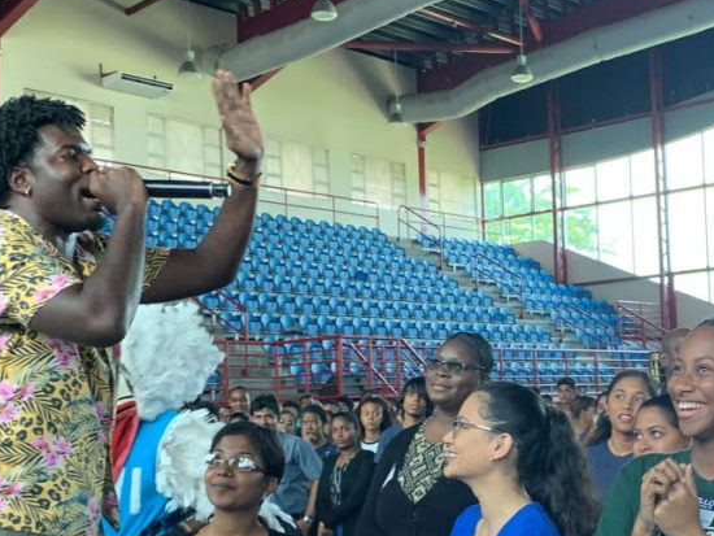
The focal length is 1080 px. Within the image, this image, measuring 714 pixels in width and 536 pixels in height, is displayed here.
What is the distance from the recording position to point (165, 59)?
1826 centimetres

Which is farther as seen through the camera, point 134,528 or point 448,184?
point 448,184

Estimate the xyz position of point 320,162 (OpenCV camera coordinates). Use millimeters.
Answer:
(-658, -1914, 20143)

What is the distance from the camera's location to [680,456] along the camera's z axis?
7.62 feet

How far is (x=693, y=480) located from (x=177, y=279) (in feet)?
3.70

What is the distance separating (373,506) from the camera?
12.4 ft

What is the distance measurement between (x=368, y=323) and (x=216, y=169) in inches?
176

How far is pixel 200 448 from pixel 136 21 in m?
15.6

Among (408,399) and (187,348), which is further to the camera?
(408,399)

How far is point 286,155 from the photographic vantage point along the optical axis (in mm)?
19509

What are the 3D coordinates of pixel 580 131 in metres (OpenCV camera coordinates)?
(4.63, -2.82, 22.26)

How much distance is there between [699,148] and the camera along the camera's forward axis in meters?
20.7

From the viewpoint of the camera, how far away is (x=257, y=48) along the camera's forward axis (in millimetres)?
16835

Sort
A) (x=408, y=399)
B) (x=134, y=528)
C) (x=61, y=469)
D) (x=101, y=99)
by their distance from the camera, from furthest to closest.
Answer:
(x=101, y=99) → (x=408, y=399) → (x=134, y=528) → (x=61, y=469)

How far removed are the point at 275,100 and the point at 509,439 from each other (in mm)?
17484

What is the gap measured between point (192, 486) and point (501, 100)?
21.1 meters

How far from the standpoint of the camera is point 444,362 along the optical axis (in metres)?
3.79

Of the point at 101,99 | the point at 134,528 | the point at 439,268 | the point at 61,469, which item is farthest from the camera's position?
the point at 439,268

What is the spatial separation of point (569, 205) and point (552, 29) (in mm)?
4605

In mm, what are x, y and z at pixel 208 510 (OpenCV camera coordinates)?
(-455, 747, 3341)

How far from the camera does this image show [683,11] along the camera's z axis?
653 inches

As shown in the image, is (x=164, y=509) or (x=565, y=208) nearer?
(x=164, y=509)

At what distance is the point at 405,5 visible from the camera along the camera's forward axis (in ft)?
48.4
